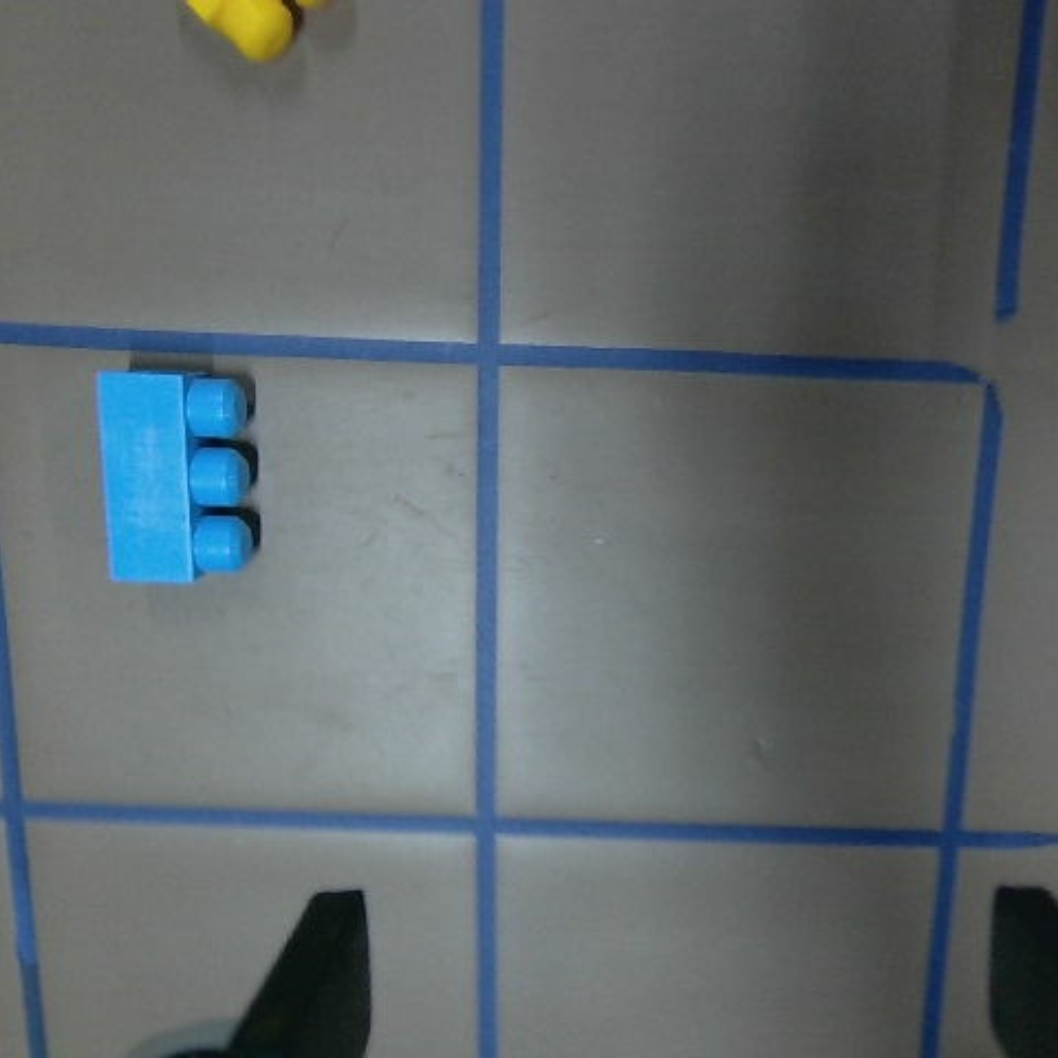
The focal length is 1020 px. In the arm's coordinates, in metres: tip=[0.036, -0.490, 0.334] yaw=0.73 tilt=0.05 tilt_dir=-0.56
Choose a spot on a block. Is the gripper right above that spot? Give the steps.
Block: at (175, 486)
Going straight down, the gripper lands at: (626, 542)
Error right in the picture ≈ -0.202 m
Error up in the picture ≈ 0.036 m
Picture right, in the arm's axes = (cos(yaw), sin(yaw)) = (cos(0.73), sin(0.73)) = (0.745, 0.667)
Picture up, in the arm's axes = (-sin(yaw), cos(yaw)) = (-0.667, 0.745)
Move = error right · picture right + error up · picture up = -0.202 · (0.745, 0.667) + 0.036 · (-0.667, 0.745) = (-0.175, -0.108) m
Goal = tip + move = (0.036, -0.490) + (-0.175, -0.108) = (-0.139, -0.598) m
Length of the move = √((-0.175)² + (-0.108)²) = 0.206 m
Lined up (within 0.02 m)? 0.206 ≥ 0.02, so no
